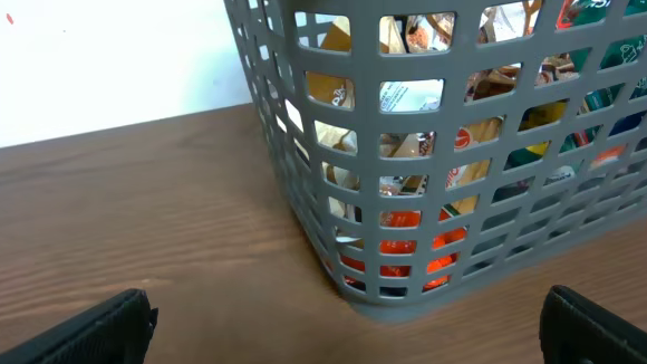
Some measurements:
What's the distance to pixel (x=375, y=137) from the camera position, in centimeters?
15 cm
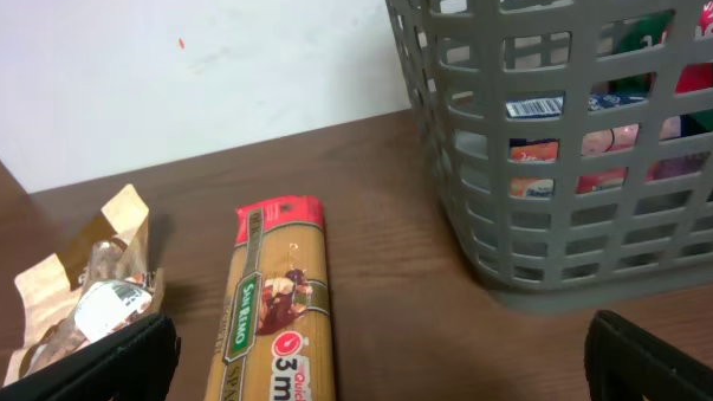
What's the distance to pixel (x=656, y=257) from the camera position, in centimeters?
24 cm
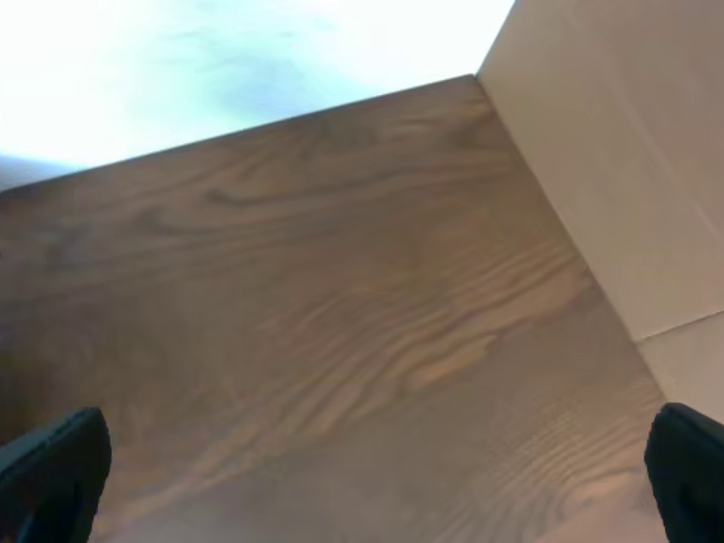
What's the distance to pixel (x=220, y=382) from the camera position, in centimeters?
48 cm
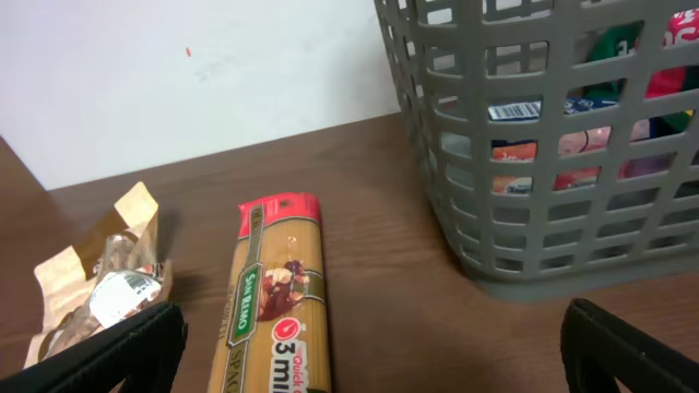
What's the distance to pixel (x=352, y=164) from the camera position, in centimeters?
50 cm
